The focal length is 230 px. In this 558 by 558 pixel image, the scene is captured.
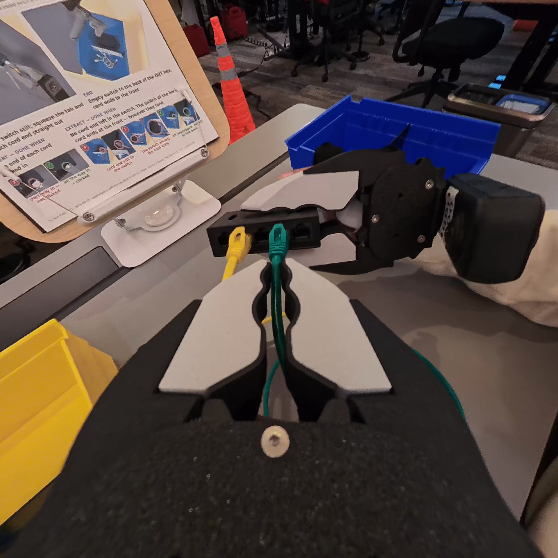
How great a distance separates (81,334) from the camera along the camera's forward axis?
0.370 meters

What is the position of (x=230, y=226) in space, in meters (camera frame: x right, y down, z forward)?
(-0.036, -0.039, 0.173)

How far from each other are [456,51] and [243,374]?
216.0cm

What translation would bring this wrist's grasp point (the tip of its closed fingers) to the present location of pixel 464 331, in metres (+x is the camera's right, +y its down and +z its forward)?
(0.245, 0.079, 0.165)

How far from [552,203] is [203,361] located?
620 millimetres

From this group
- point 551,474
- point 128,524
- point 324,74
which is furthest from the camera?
point 324,74

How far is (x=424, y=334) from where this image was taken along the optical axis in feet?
1.024

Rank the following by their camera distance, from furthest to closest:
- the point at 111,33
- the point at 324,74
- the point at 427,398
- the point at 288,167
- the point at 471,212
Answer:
the point at 324,74 > the point at 288,167 > the point at 111,33 > the point at 471,212 > the point at 427,398

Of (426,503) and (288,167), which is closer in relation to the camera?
(426,503)

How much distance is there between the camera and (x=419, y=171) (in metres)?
0.167

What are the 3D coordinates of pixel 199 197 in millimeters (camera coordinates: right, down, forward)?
(-176, -182, 521)

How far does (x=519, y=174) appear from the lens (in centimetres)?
45.2

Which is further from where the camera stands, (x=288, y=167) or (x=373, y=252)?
(x=288, y=167)

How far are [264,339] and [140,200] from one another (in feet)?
1.225

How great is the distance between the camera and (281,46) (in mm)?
3069

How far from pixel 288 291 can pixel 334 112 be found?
0.529m

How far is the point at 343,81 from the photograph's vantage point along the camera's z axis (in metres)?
2.389

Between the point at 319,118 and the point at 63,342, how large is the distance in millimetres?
535

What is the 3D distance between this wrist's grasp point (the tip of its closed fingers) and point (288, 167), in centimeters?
48.2

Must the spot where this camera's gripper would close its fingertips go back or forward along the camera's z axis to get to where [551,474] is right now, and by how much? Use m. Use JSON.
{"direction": "forward", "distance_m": 0.127}

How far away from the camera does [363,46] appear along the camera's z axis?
2858mm

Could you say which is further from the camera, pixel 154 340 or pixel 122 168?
pixel 122 168

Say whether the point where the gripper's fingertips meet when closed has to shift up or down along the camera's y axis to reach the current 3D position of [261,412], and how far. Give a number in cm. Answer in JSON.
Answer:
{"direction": "down", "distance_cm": 17.2}

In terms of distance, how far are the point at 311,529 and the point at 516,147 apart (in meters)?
1.744

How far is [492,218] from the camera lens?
104mm

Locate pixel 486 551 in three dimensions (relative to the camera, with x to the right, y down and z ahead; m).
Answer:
(0.032, 0.042, 0.036)

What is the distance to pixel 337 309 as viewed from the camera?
8.9 cm
